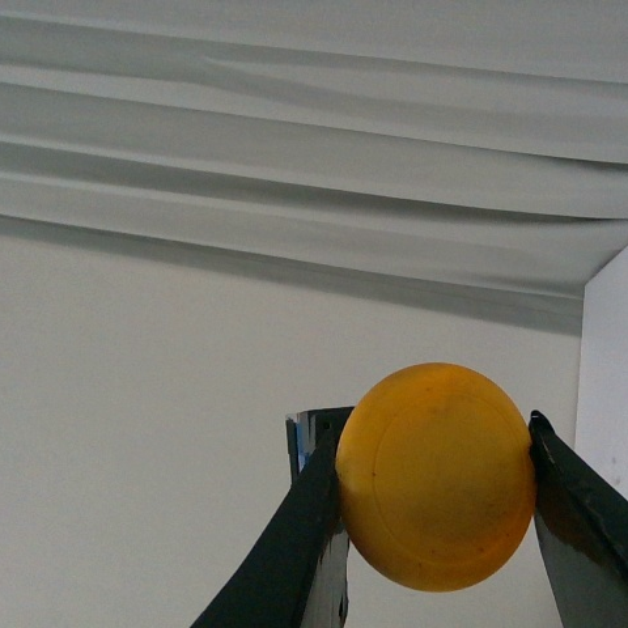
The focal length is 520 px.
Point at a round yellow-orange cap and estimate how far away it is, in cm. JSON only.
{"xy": [433, 463], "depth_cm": 8.6}
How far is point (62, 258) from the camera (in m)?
0.913
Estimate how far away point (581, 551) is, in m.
0.076
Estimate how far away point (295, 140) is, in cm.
56.8
